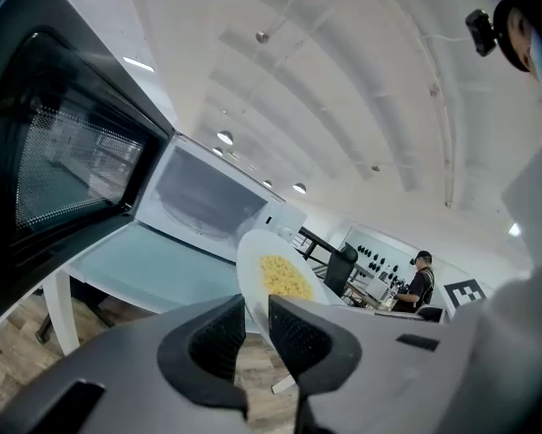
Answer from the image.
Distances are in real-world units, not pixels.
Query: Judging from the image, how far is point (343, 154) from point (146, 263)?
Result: 503.7 cm
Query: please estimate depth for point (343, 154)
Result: 414.4 cm
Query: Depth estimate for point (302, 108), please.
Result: 329.5 cm
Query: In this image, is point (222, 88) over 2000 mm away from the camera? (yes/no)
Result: yes
